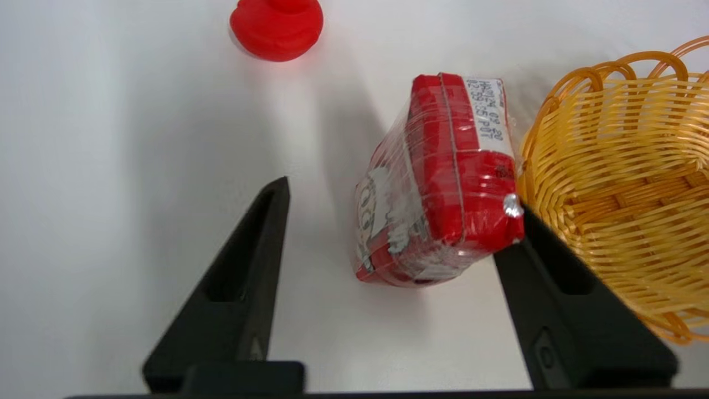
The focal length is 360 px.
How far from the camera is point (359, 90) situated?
199 mm

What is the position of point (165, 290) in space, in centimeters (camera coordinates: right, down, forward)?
(-8.3, 3.7, 15.2)

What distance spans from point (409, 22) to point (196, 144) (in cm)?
14.6

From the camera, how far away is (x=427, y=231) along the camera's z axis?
89 mm

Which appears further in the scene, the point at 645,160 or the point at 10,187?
the point at 645,160

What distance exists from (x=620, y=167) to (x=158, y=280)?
232mm

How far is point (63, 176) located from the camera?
16.2cm

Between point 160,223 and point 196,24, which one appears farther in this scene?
point 196,24

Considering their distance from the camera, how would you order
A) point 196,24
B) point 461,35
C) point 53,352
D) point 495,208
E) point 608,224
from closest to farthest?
point 495,208
point 53,352
point 608,224
point 196,24
point 461,35

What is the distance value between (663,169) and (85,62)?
12.16 inches

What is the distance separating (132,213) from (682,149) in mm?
285

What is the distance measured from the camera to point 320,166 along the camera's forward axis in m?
0.180

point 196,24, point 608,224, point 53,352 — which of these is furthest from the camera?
point 196,24

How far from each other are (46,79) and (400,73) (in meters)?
0.183

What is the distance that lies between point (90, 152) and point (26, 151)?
0.027m

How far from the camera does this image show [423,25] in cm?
22.1

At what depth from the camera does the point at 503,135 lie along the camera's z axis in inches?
3.68

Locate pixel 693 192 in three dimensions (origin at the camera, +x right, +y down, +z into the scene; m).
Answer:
(0.172, -0.006, 0.183)

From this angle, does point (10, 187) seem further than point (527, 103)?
No

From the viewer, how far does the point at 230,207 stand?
167mm

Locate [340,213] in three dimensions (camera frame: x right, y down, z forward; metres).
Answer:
(-0.009, 0.004, 0.173)

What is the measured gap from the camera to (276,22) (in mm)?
181

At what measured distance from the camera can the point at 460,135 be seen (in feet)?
0.298
